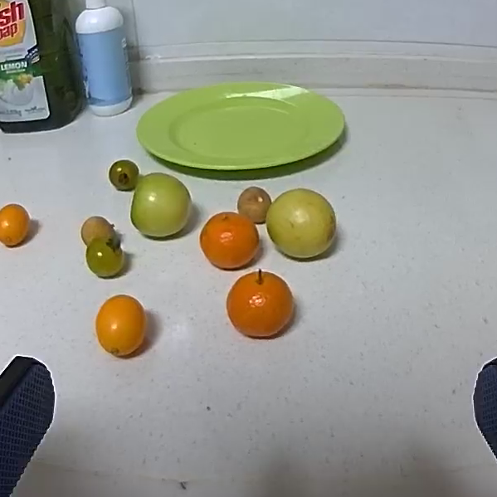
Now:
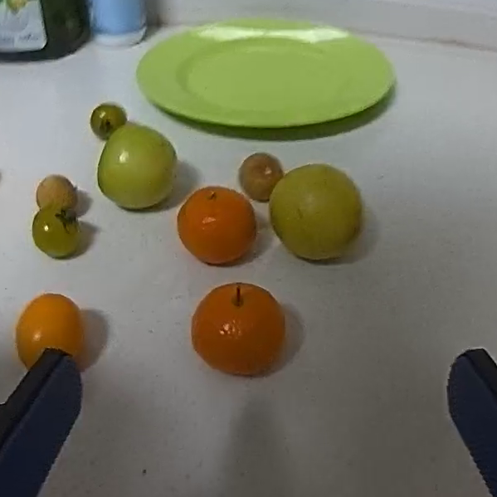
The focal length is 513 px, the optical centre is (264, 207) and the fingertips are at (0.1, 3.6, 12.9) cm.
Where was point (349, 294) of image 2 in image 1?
[333, 279]
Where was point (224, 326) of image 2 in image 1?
[252, 298]
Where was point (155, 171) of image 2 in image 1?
[177, 206]
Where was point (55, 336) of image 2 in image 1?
[129, 324]
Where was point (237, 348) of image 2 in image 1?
[262, 314]
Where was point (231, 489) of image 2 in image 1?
[271, 410]
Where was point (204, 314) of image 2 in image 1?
[235, 293]
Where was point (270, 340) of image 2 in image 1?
[284, 309]
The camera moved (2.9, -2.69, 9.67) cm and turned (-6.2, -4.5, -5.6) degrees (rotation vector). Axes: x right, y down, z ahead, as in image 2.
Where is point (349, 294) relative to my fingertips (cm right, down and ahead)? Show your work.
Same point in image 1: (333, 279)
Lens distortion: small
With the camera's turn undone = (333, 279) rotated by (6.2, 4.5, 5.6) degrees = (369, 232)
Disparity in y = 232 − 294 = -62 px
Pixels from centre = 232 − 207 = 25 px
Depth = (focal length × move down − pixels from centre × move ahead) / disparity = (513 × (-2.69) − 25 × 9.67) / (-62) = (-1379.97 − 241.75) / (-62) = -1621.72 / (-62) = 26.2 cm
Right of the camera = (x − centre x) × depth / focal length = (349 − 264) × 26.2 / 513 = 4.3 cm
Down from the camera = (y − centre y) × depth / focal length = (294 − 207) × 26.2 / 513 = 4.4 cm
From the fingertips = (right, down, depth) − fingertips = (4.3, 4.4, 26.2) − (0.1, 3.6, 12.9) = (4.2, 0.8, 13.3) cm
Would the fingertips close on that exact spot? no
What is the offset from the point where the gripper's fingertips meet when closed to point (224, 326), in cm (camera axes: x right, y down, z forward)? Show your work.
Same point in image 1: (252, 298)
Lens distortion: small
With the camera's turn undone = (252, 298) rotated by (6.2, 4.5, 5.6) degrees = (286, 242)
Disparity in y = 242 − 326 = -84 px
Pixels from centre = 242 − 207 = 35 px
Depth = (focal length × move down − pixels from centre × move ahead) / disparity = (513 × (-2.69) − 35 × 9.67) / (-84) = (-1379.97 − 338.45) / (-84) = -1718.42 / (-84) = 20.5 cm
Right of the camera = (x − centre x) × depth / focal length = (224 − 264) × 20.5 / 513 = -1.6 cm
Down from the camera = (y − centre y) × depth / focal length = (326 − 207) × 20.5 / 513 = 4.8 cm
From the fingertips = (right, down, depth) − fingertips = (-1.6, 4.8, 20.5) − (0.1, 3.6, 12.9) = (-1.7, 1.2, 7.6) cm
Would the fingertips close on that exact spot? no
